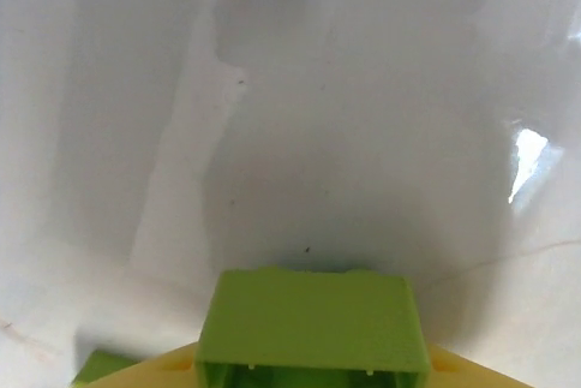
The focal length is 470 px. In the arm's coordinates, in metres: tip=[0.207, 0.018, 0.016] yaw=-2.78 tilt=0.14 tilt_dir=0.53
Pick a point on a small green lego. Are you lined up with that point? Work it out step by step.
Small green lego: pixel (312, 381)
Where the gripper would land: (310, 368)
Offset right in the picture ≈ 0.001 m
Offset up in the picture ≈ 0.012 m (measured in the arm's xy plane; from this camera angle, the point appears below the landing spot)
Picture right, in the arm's axes = (cos(yaw), sin(yaw)) = (cos(-2.78), sin(-2.78)) = (-0.935, -0.354)
Picture up, in the arm's axes = (-sin(yaw), cos(yaw)) = (0.354, -0.935)
Move = offset right · picture right + offset up · picture up = 0.001 · (-0.935, -0.354) + 0.012 · (0.354, -0.935) = (0.003, -0.012) m
Goal = tip + move = (0.207, 0.018) + (0.003, -0.012) = (0.210, 0.006) m
Length of the move = √(0.003² + (-0.012)²) = 0.012 m
Lined up (within 0.02 m)? 0.012 < 0.02, so yes
